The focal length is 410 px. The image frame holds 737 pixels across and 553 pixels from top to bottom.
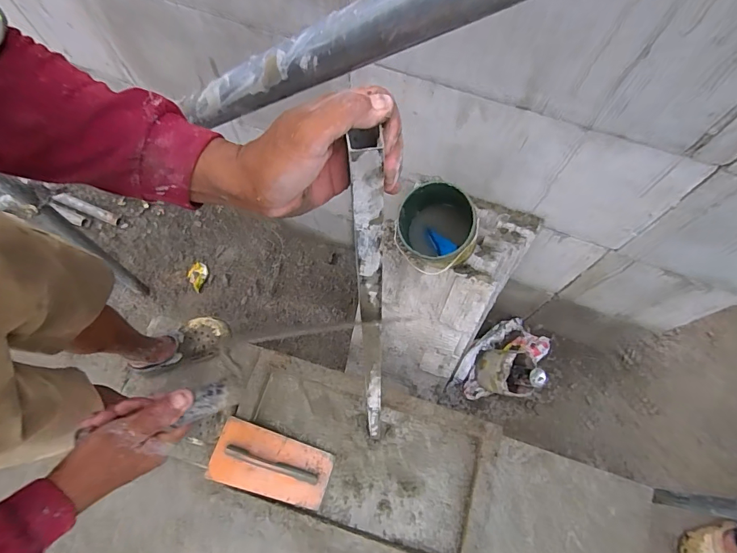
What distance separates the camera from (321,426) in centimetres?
115.3

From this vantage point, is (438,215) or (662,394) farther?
(662,394)

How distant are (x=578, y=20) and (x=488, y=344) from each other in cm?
118.7

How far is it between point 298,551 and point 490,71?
150.7cm

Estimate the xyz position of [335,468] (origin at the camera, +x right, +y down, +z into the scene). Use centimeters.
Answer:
(-8.8, 51.7, 110.9)

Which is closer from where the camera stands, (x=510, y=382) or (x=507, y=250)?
(x=507, y=250)

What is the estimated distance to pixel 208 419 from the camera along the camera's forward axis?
111.9cm

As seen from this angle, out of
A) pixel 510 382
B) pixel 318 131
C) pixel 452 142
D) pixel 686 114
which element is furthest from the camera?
pixel 510 382

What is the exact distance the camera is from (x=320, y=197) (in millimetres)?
372

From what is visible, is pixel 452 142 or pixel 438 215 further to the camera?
pixel 438 215

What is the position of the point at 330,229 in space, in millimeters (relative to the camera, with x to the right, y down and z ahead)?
(-151, -190, 1651)

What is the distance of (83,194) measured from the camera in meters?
1.880

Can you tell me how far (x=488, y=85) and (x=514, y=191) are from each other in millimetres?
313

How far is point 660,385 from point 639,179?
1179 mm

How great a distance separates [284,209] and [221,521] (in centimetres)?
144.3

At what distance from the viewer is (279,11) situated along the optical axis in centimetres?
81.7

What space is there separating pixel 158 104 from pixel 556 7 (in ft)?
1.910

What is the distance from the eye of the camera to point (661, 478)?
1520 mm

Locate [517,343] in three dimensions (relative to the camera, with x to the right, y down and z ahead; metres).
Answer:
(0.594, 0.266, 1.643)

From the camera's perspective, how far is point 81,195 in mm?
1891

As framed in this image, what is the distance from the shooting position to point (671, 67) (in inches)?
24.87

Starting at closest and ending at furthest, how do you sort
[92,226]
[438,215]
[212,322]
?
[438,215] → [212,322] → [92,226]

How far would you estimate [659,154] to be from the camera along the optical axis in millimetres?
767
